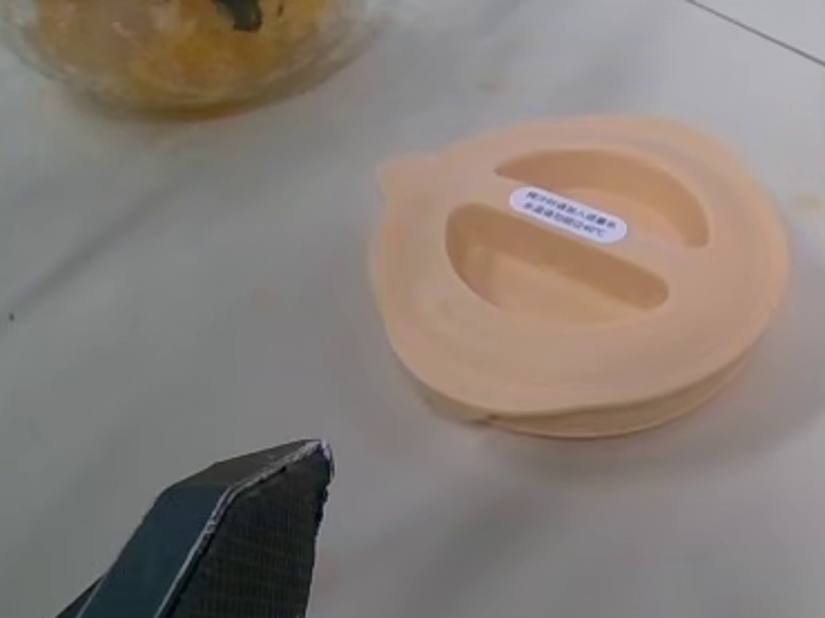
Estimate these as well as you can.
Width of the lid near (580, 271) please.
about 12.2 cm
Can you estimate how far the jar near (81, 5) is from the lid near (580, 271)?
about 18.4 cm
